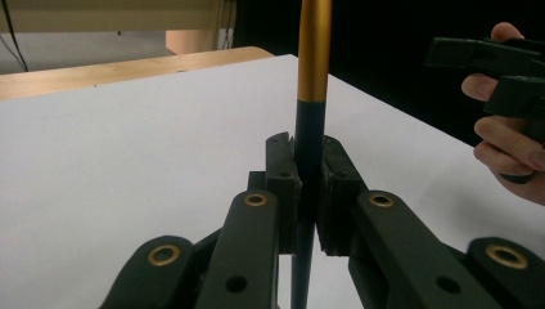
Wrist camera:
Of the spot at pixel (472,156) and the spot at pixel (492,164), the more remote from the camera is the spot at pixel (472,156).
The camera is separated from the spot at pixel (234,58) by 22 inches.
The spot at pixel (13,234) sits 7 inches from the camera.
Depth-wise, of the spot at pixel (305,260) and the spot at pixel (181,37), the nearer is the spot at pixel (305,260).
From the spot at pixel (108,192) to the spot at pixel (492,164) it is 13 inches.
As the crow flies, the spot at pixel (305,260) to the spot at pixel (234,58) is 21 inches.
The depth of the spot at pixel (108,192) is 9 inches.
